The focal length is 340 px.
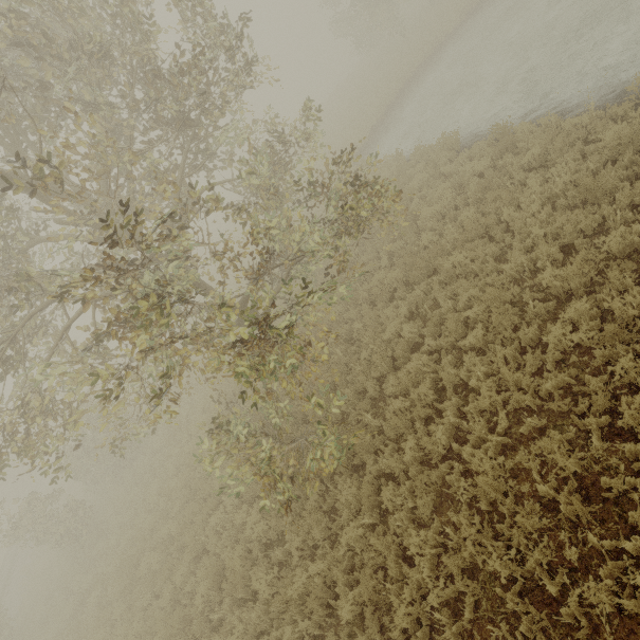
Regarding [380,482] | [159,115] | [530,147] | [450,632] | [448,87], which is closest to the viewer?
[450,632]

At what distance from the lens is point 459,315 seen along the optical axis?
7818 millimetres

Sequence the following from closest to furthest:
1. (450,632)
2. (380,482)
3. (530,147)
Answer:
(450,632)
(380,482)
(530,147)

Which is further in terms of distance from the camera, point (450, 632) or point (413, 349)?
point (413, 349)

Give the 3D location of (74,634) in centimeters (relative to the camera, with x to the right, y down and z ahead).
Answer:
(-868, 1114, 1218)

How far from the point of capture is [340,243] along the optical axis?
836 cm

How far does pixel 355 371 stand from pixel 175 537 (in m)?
8.01

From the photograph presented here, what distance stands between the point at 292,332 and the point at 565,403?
4462mm

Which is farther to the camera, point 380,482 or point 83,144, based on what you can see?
point 380,482

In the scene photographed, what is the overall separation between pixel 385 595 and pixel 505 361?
15.6ft

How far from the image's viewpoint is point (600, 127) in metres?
7.72

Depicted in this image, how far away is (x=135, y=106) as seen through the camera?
23.9ft

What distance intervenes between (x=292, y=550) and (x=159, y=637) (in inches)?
233

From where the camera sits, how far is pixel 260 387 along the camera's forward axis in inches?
501

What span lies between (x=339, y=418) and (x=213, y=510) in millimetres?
5595

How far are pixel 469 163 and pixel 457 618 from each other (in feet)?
38.1

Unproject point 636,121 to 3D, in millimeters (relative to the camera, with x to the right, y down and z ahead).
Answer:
(6369, -3998, 6679)

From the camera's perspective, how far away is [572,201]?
748cm

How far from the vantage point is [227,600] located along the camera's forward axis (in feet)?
26.5

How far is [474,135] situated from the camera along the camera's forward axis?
12.4m

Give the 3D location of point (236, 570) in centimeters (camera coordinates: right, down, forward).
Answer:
(-207, 625, 849)

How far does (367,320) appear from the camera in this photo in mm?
9889

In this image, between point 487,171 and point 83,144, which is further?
point 487,171
